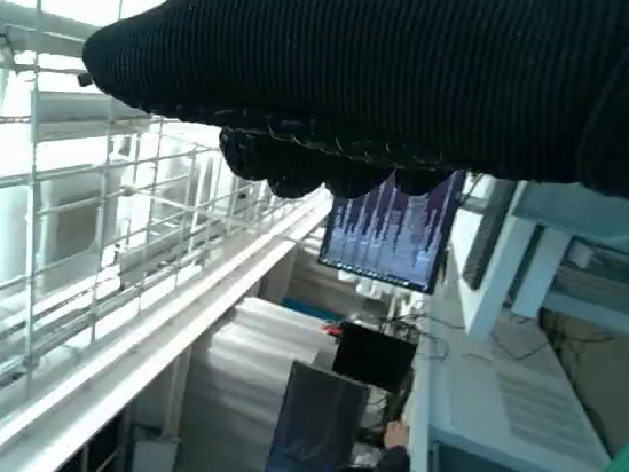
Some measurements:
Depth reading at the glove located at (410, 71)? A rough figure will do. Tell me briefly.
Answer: Roughly 6 cm from the viewpoint.
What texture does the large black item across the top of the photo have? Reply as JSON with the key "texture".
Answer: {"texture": "ribbed"}
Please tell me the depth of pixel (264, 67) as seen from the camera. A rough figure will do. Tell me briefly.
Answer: 6 cm or so.
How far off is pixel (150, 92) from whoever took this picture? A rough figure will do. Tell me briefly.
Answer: Close to 7 cm.
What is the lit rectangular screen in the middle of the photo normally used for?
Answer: It is normally used for displaying text and images from a computer.
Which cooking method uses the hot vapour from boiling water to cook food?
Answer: Steaming
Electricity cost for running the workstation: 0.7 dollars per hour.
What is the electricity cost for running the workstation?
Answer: The electricity cost is 0.7 dollars per hour.
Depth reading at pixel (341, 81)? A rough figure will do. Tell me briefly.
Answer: Roughly 6 cm from the viewpoint.
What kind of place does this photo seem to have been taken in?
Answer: It looks like an indoor workspace with computer equipment, beside a white metal grid.
